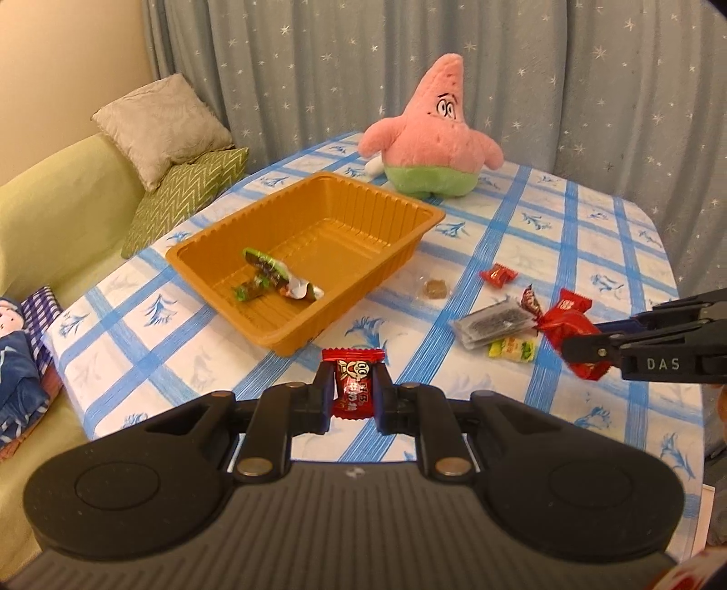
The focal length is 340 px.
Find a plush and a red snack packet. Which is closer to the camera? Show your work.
Plush: at (427, 146), depth: about 46.2 cm
Red snack packet: at (354, 402), depth: about 13.6 cm
Comparison: 13.6 < 46.2
Closer to the camera: red snack packet
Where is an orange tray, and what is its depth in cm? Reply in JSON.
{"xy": [341, 234], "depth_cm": 47.7}
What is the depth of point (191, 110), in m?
1.07
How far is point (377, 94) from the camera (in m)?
0.80
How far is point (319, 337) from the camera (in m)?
0.34
